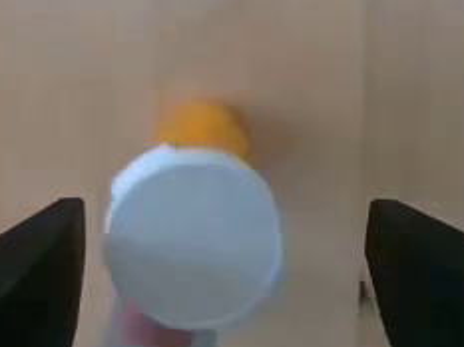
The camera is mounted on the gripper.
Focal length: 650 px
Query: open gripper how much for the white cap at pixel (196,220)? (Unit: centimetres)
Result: 2.5 centimetres
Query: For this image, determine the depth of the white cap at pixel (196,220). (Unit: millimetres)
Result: 92 millimetres
